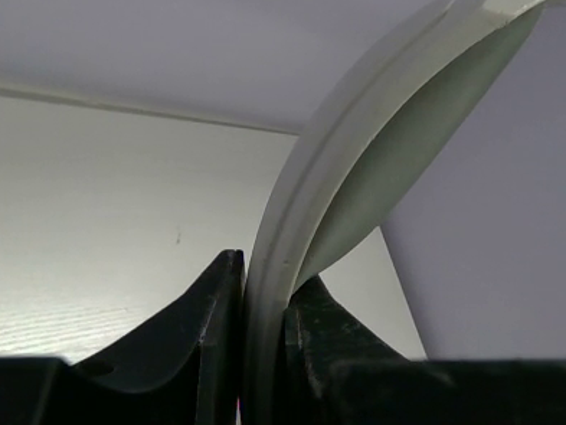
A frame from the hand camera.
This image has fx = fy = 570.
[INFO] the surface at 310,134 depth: 11.8 cm
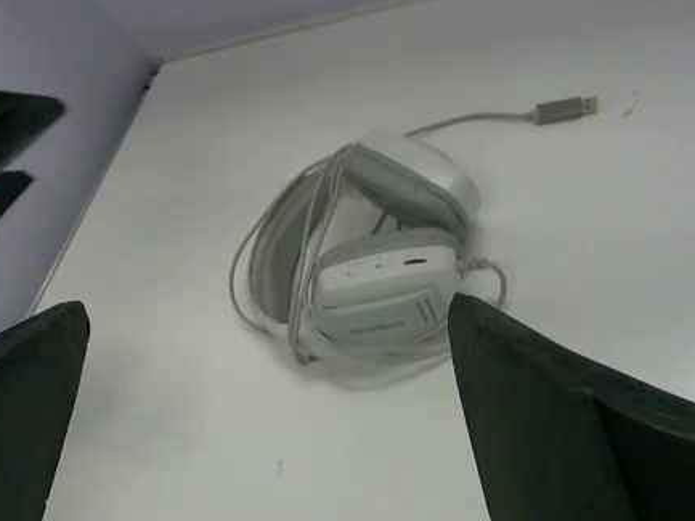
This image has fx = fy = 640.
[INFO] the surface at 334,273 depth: 43.4 cm
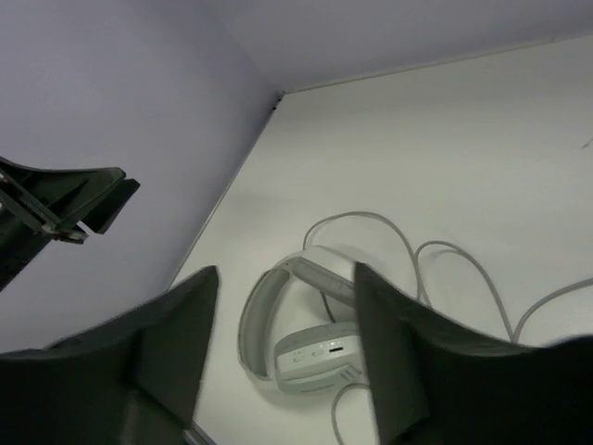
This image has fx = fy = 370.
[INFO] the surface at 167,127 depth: 78.6 cm
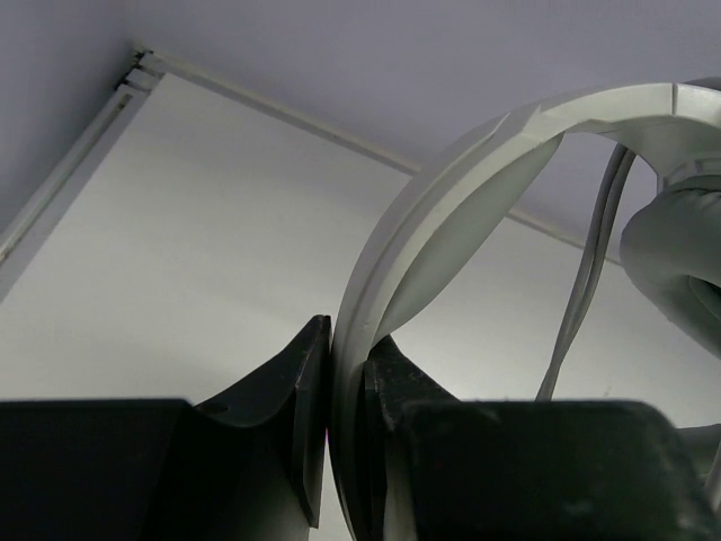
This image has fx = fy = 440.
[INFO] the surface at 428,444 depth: 3.1 cm
